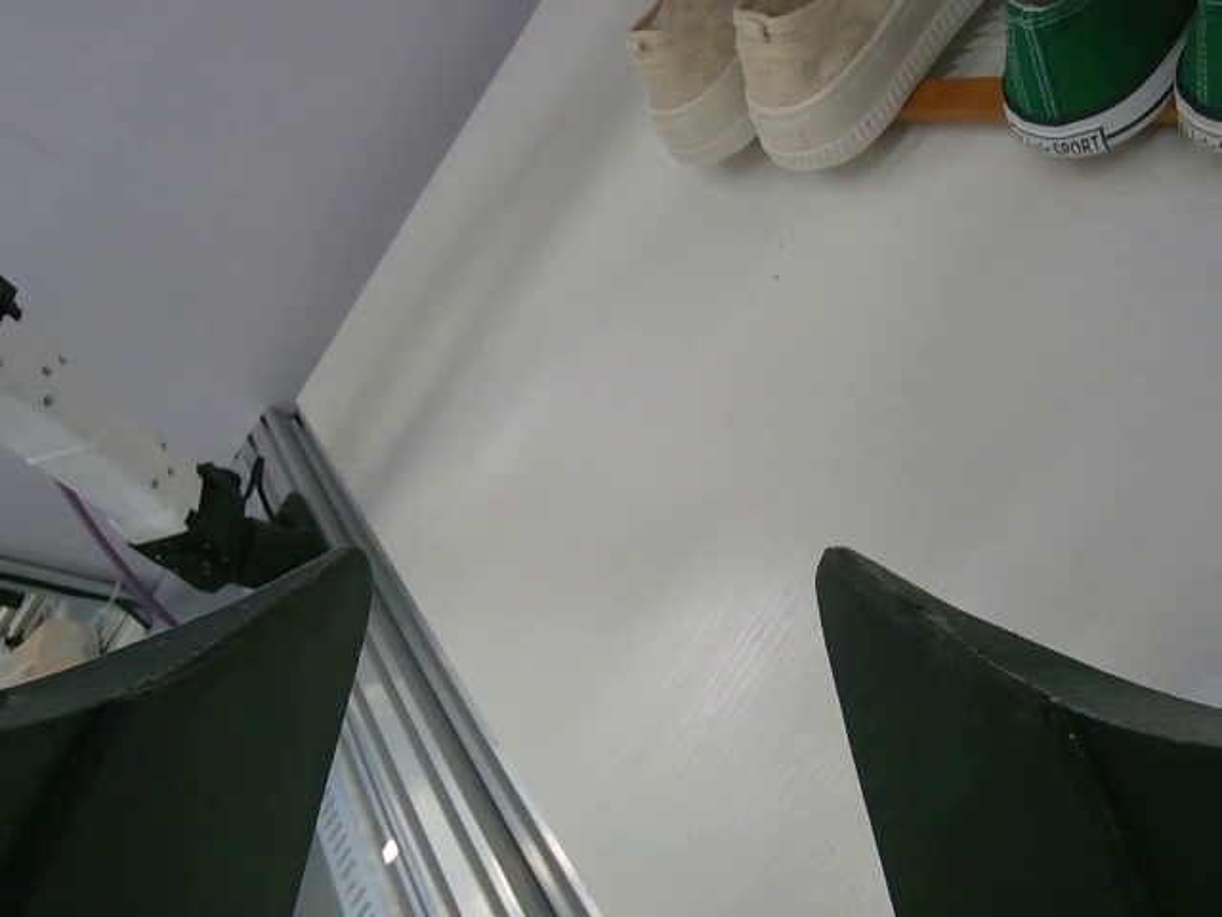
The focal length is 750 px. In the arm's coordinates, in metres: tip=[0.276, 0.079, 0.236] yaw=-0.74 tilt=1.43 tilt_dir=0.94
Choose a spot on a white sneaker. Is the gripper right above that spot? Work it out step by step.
White sneaker: pixel (833, 67)
Going straight down, the gripper lands at: (943, 727)
Offset right in the image ≈ 0.037 m, after correcting for the viewing angle (in raw pixels, the point is left of the landing spot)
Offset up in the image ≈ 0.305 m
Image right, in the arm's axes = (cos(yaw), sin(yaw)) = (cos(-0.74), sin(-0.74)) = (0.738, -0.674)
Image up, in the arm's axes = (-sin(yaw), cos(yaw)) = (0.674, 0.738)
Move = offset right × image right + offset up × image up = 0.037 × (0.738, -0.674) + 0.305 × (0.674, 0.738) = (0.233, 0.200) m
New position = tip + move = (0.276, 0.079) + (0.233, 0.200) = (0.509, 0.279) m
Length of the move = √(0.233² + 0.200²) = 0.307 m
Lined up (within 0.02 m)? 0.307 ≥ 0.02, so no
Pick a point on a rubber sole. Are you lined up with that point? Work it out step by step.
Rubber sole: pixel (1083, 138)
Going straight down, the gripper lands at: (943, 727)
Offset right in the image ≈ 0.120 m
Offset up in the image ≈ 0.220 m
Image right, in the arm's axes = (cos(yaw), sin(yaw)) = (cos(-0.74), sin(-0.74)) = (0.738, -0.674)
Image up, in the arm's axes = (-sin(yaw), cos(yaw)) = (0.674, 0.738)
Move = offset right × image right + offset up × image up = 0.120 × (0.738, -0.674) + 0.220 × (0.674, 0.738) = (0.237, 0.081) m
New position = tip + move = (0.276, 0.079) + (0.237, 0.081) = (0.513, 0.160) m
Length of the move = √(0.237² + 0.081²) = 0.250 m
Lined up (within 0.02 m)? 0.250 ≥ 0.02, so no
